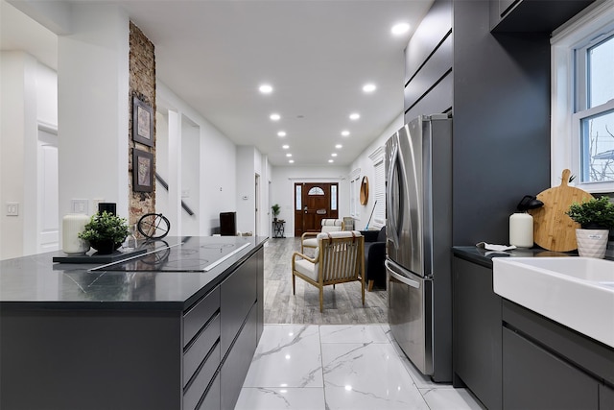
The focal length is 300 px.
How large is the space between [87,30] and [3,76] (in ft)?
4.70

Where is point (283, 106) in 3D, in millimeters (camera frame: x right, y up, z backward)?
(-354, 1490, -4457)

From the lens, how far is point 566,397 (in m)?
1.06

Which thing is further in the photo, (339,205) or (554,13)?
(339,205)

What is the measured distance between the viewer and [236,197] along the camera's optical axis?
24.5 ft

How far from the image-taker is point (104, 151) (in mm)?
2191

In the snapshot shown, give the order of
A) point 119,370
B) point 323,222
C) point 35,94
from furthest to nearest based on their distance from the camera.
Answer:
point 323,222
point 35,94
point 119,370

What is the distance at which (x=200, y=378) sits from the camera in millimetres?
1049

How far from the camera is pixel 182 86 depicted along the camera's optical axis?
377cm

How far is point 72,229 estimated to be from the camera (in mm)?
1492

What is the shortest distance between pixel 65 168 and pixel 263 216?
262 inches

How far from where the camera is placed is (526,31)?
1.84 metres

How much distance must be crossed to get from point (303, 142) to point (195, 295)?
6.36m

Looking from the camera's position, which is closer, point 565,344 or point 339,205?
point 565,344

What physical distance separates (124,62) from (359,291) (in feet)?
11.7

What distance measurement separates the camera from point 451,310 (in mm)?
1903

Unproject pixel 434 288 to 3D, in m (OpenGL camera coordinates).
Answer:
(0.82, -0.54, -1.90)

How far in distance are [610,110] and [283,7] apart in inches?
84.8

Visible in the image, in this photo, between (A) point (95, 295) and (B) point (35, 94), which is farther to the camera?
(B) point (35, 94)

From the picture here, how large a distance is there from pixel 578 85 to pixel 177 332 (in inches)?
99.1

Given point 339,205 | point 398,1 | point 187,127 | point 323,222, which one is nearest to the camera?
point 398,1

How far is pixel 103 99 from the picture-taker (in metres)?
2.19

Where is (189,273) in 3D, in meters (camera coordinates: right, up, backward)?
(-0.49, -0.28, -1.23)
